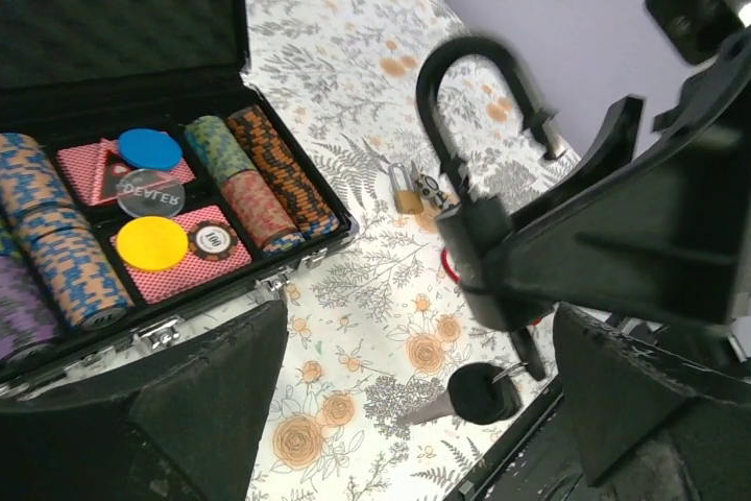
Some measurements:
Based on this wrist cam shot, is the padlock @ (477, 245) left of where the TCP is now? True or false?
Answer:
false
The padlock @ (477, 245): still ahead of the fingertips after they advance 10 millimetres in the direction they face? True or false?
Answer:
true
